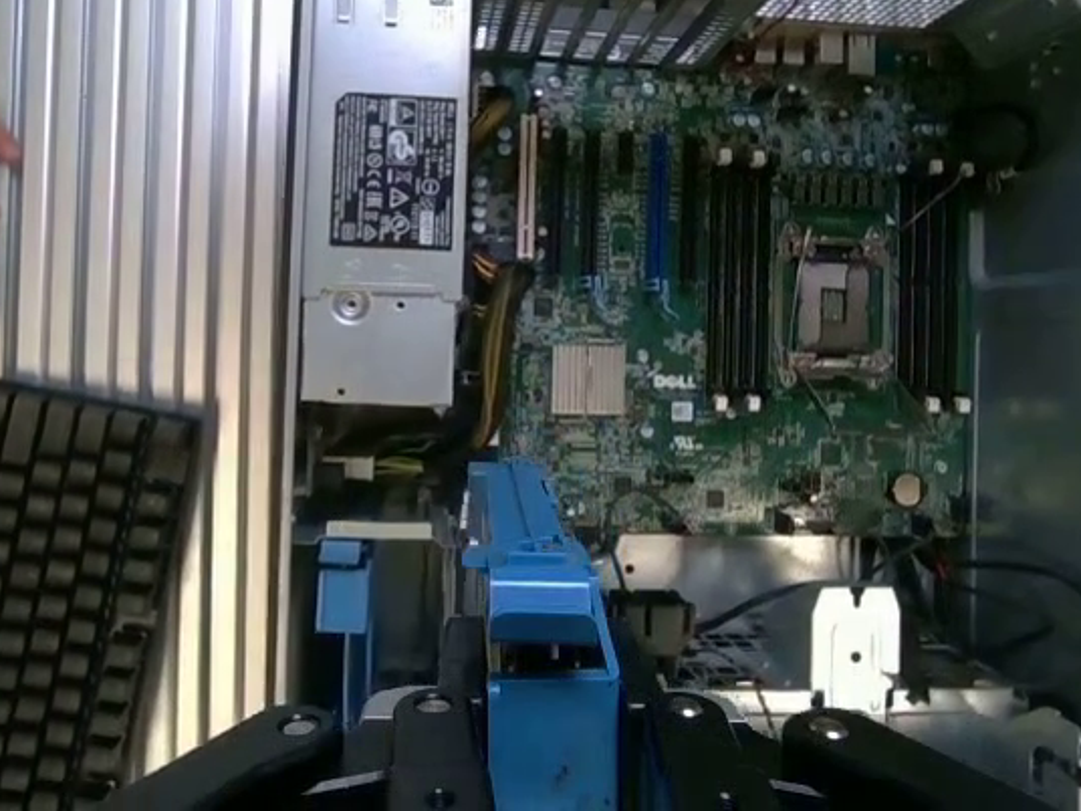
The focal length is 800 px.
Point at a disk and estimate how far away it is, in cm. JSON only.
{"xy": [539, 602], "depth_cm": 11.7}
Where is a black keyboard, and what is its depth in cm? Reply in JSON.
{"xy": [45, 602], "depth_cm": 43.8}
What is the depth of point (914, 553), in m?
0.500
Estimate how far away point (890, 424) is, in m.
0.497
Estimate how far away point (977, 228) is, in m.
0.502
